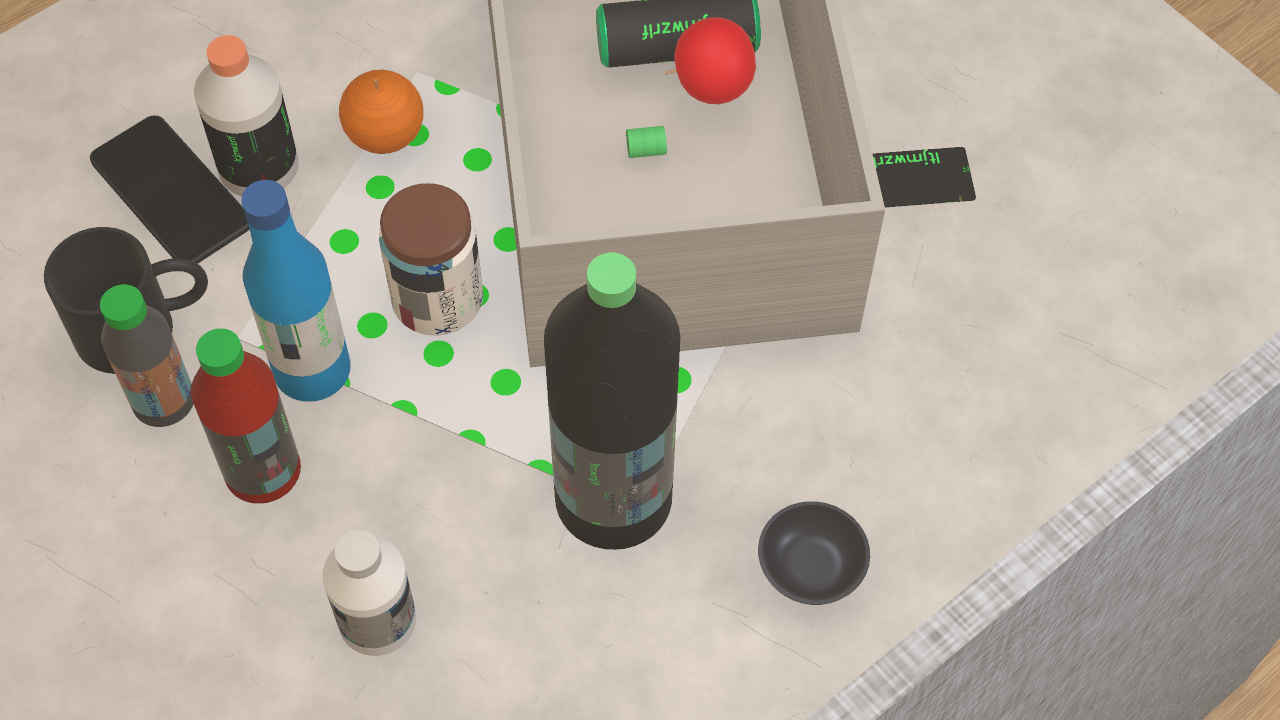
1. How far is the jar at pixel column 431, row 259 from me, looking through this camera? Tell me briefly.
1.42 m from the camera.
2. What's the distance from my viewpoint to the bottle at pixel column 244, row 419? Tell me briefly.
About 1.33 m.
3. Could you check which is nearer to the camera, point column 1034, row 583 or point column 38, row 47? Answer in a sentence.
Point column 1034, row 583 is in front.
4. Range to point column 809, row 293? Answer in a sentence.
Its depth is about 1.45 m.
